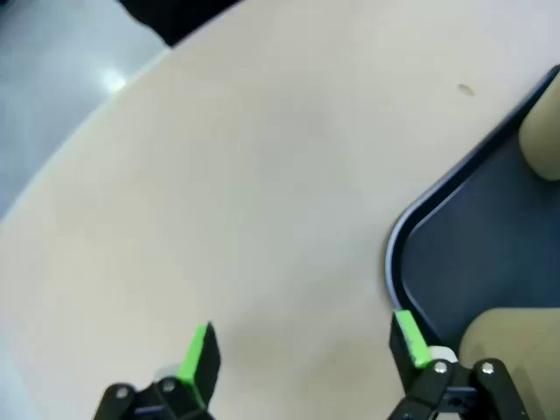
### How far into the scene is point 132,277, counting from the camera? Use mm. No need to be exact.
269 millimetres

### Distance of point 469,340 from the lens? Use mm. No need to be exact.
192 millimetres

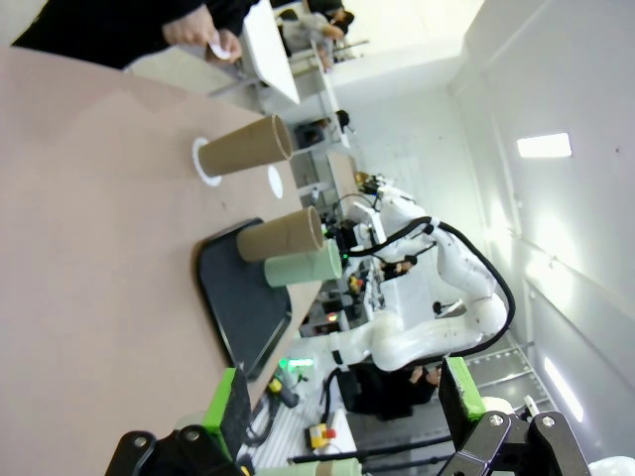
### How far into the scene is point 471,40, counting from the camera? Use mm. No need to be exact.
3262 millimetres

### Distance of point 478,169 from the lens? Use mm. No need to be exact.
4642 millimetres

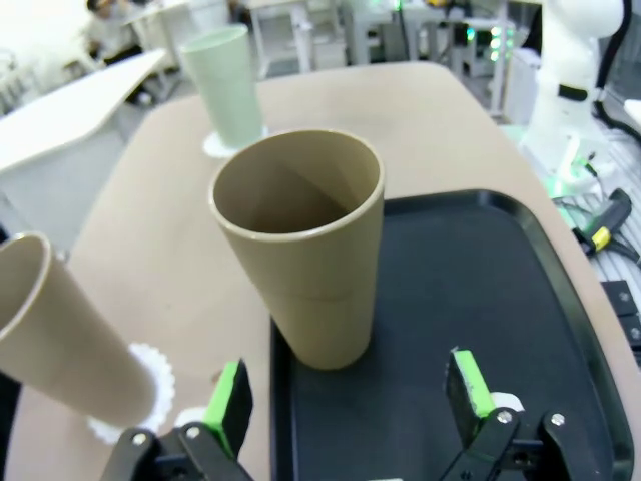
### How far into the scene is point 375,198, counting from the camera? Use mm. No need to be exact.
155 millimetres

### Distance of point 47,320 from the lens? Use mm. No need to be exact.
153 millimetres

